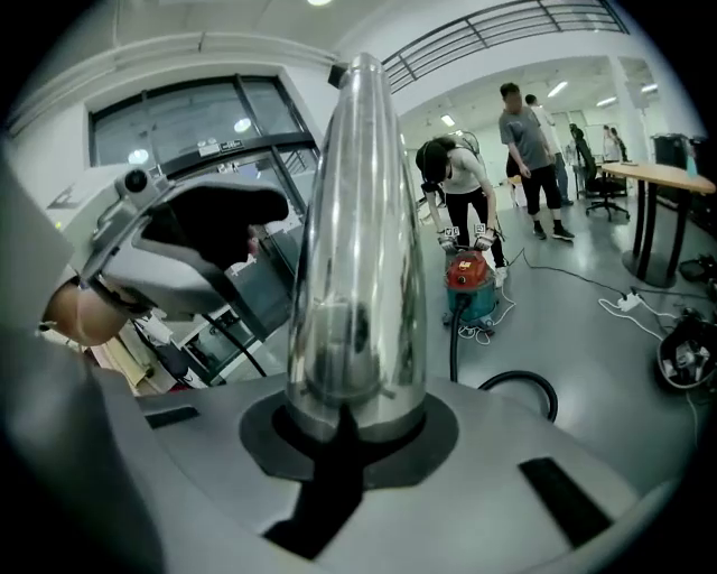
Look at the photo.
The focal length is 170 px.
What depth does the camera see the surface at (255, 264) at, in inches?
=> It's roughly 86.7in from the lens.
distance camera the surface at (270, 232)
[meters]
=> Somewhere near 2.344m.
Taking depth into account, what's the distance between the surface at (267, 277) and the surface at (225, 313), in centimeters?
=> My estimate is 75.7cm.
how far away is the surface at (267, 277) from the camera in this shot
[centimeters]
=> I'd estimate 231.3cm.
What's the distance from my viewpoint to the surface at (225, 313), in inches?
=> I'd estimate 75.0in.
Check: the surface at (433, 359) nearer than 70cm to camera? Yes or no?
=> No
